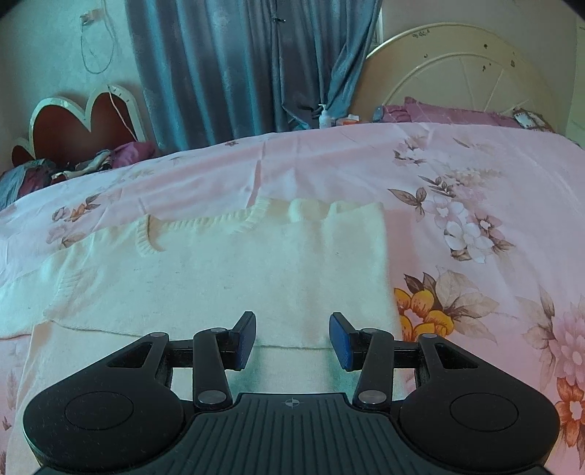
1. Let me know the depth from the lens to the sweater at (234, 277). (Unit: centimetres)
I'd say 24.1 centimetres.
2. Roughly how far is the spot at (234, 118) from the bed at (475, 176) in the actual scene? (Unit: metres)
About 1.409 metres, straight-line.
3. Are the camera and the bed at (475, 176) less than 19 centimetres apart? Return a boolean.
false
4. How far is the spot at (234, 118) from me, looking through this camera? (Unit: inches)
The depth is 55.8 inches.
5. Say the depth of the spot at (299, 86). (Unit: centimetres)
Approximately 129.3 centimetres.
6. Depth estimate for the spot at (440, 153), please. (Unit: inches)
Its depth is about 15.2 inches.
